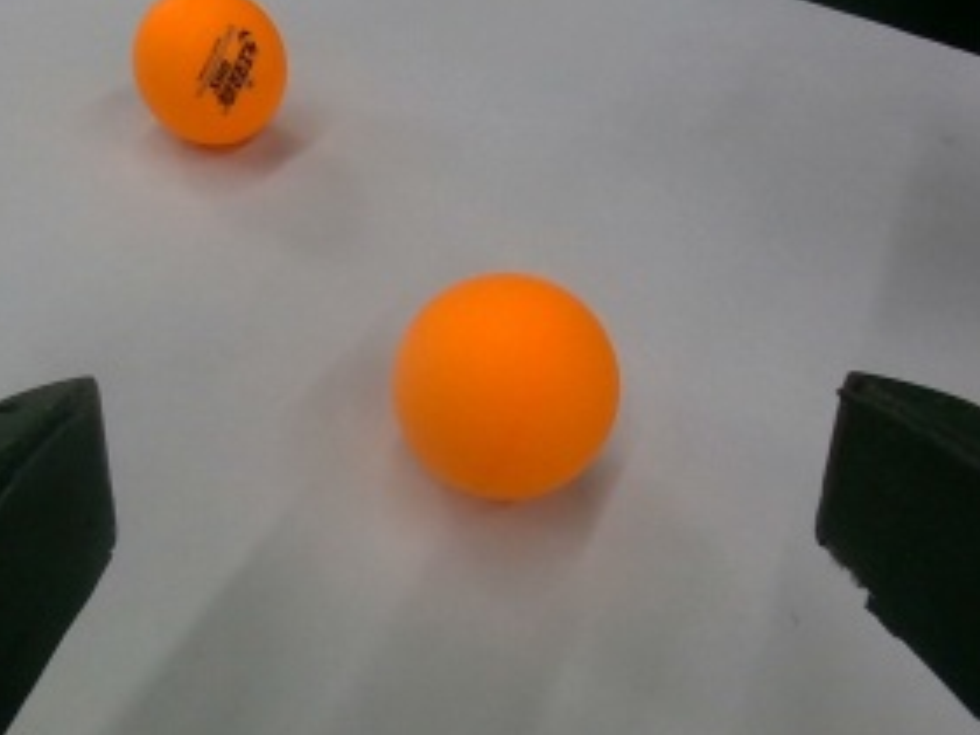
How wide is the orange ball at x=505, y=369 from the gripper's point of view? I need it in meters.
Something like 0.038 meters.

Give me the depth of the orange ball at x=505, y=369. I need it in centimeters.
11.9 centimeters from the camera.

